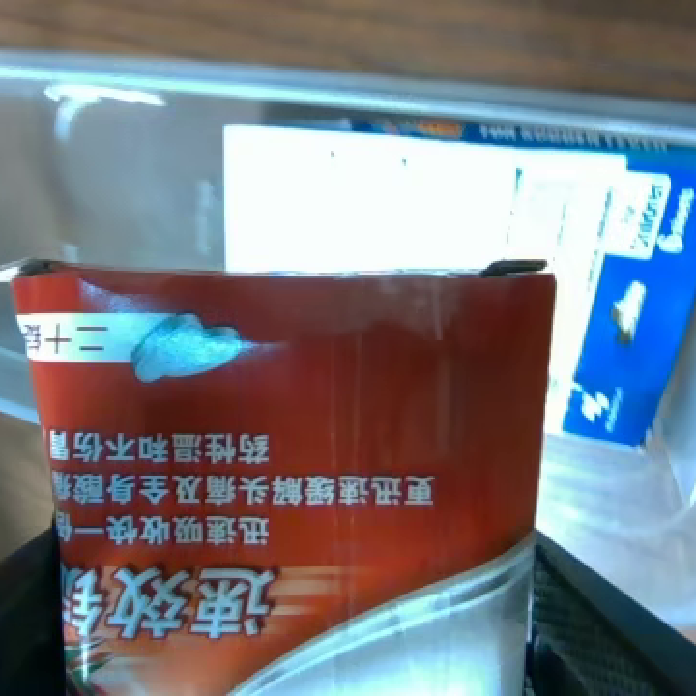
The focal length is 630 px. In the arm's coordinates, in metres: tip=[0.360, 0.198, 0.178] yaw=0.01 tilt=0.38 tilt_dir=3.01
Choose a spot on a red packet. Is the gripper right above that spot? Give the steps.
Red packet: at (292, 418)
Where the gripper would land: (292, 575)
Offset right in the image ≈ 0.004 m
Offset up in the image ≈ 0.033 m
Image right, in the arm's axes = (cos(yaw), sin(yaw)) = (cos(0.01), sin(0.01)) = (1.000, 0.010)
Image up, in the arm's axes = (-sin(yaw), cos(yaw)) = (-0.010, 1.000)
Move = offset right × image right + offset up × image up = 0.004 × (1.000, 0.010) + 0.033 × (-0.010, 1.000) = (0.004, 0.033) m
New position = tip + move = (0.360, 0.198) + (0.004, 0.033) = (0.364, 0.231) m
Distance to move = √(0.004² + 0.033²) = 0.033 m
Lined up (within 0.02 m)? 0.033 ≥ 0.02, so no
